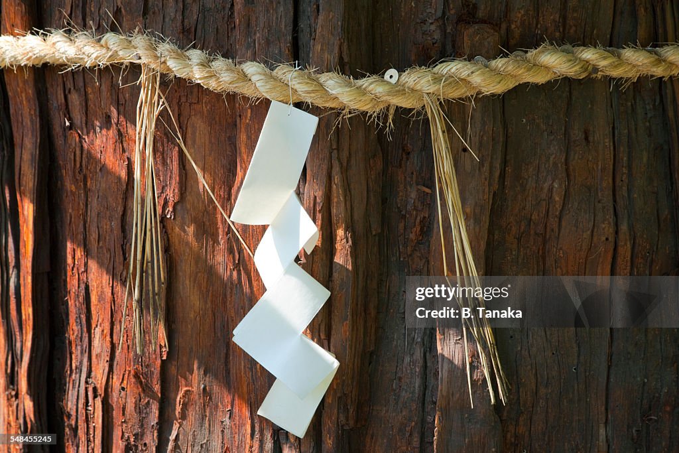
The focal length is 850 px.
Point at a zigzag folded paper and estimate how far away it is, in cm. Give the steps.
Position in the image: (282, 272)
Opposite edges: (274, 101), (293, 432)
Size in pixels = √((293 − 274)² + (432 − 101)²) = 332 px
Physical size ≈ 37.6 cm
Distance = focal length × physical size ÷ size in pixels = 850 × 37.6 ÷ 332 = 96.3 cm
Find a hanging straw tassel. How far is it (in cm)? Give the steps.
Position in the image: (462, 253)
Opposite edges: (427, 95), (492, 402)
Size in pixels = √((492 − 427)² + (402 − 95)²) = 314 px
Physical size ≈ 34.5 cm
Distance = focal length × physical size ÷ size in pixels = 850 × 34.5 ÷ 314 = 93.4 cm
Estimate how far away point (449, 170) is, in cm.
93.0
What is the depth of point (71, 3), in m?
1.029
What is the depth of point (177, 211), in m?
1.010
